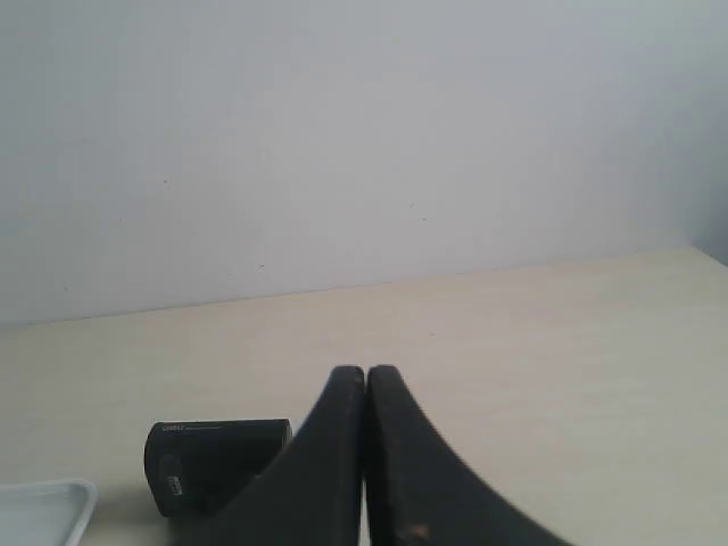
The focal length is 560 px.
> Side of the white tray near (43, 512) with respect to the end effector: left or right?
left
> How deep is the white tray relative to the fingertips, in the gripper's pointing direction (cm)?
21.7 centimetres
> To line the tool tip up with the white tray, do you move up or down in the image?
down
